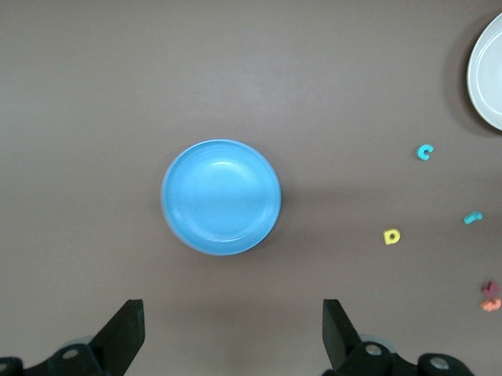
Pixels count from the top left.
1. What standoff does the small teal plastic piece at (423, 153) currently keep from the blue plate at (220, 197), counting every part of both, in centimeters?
23 cm
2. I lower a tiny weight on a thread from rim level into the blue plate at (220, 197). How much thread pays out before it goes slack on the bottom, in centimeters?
2 cm
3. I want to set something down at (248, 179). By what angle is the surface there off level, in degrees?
4 deg
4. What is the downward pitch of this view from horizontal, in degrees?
80 deg
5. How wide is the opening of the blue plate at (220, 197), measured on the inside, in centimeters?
19 cm
